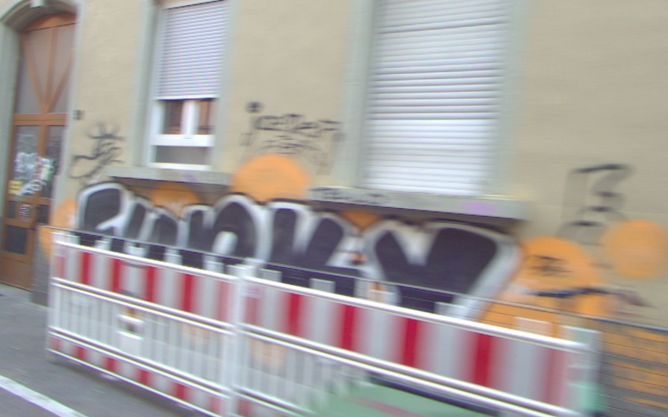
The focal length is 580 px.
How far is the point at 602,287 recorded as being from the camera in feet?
13.1

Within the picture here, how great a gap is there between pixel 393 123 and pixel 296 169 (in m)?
1.00

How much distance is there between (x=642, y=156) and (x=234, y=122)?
3.70 metres

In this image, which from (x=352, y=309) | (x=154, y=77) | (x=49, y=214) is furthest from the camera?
(x=49, y=214)

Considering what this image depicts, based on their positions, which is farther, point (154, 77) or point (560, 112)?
point (154, 77)

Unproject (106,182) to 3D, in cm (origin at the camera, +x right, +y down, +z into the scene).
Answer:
(-272, -29, 694)

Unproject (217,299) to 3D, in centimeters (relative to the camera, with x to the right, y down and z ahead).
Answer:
(-74, 56, 369)

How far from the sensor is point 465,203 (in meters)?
4.40

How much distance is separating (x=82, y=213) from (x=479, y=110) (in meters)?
5.03

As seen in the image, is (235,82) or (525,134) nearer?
(525,134)

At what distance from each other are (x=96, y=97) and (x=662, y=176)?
244 inches

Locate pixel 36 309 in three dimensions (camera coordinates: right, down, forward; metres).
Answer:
(-3.63, 1.19, 7.01)

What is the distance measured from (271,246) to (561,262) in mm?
2640

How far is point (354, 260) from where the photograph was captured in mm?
4926

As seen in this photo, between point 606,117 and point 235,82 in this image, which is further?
point 235,82

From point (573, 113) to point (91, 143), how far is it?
5567 mm

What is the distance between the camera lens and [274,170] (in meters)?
5.62

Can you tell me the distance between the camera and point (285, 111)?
5.58 meters

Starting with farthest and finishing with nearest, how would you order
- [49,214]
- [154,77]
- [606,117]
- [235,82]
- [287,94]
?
[49,214], [154,77], [235,82], [287,94], [606,117]

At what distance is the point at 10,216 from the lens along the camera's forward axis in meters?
8.76

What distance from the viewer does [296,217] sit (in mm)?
5386

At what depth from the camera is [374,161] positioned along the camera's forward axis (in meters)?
5.24

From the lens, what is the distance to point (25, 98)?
897 cm
